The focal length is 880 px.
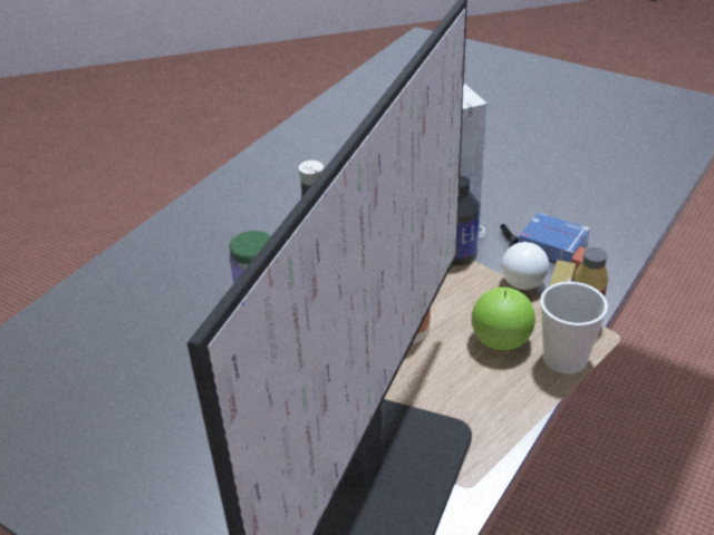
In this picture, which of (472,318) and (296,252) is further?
(472,318)

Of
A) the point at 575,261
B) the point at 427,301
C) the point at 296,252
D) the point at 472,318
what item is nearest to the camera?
the point at 296,252

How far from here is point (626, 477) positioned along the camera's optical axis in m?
2.01

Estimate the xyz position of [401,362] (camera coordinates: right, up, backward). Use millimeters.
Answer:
(49, -106, -977)

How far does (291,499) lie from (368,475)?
0.27m

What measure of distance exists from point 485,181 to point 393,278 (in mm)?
652

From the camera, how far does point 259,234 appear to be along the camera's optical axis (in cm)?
117.2

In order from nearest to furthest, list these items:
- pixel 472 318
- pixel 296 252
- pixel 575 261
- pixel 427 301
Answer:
pixel 296 252 → pixel 427 301 → pixel 472 318 → pixel 575 261

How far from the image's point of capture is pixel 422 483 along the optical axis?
98.8 centimetres

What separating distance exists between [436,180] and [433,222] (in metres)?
0.05

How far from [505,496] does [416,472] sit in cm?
10.5

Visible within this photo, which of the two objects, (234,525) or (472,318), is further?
(472,318)

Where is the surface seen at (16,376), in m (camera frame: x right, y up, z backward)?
(-0.447, -0.143, -1.162)

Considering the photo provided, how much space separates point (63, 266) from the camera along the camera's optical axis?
270.9 centimetres

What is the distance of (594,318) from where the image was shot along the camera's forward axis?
111.5 cm

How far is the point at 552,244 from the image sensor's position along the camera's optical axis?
1293 mm

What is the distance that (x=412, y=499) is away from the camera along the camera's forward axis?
97.1 cm

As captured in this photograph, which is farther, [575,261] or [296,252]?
[575,261]

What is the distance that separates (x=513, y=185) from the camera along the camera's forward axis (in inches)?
57.77

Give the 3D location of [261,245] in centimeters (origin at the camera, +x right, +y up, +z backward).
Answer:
(-12.5, 2.8, -115.2)

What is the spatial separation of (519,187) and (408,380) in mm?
481

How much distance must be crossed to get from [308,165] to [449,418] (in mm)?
358

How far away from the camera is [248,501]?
0.64 m
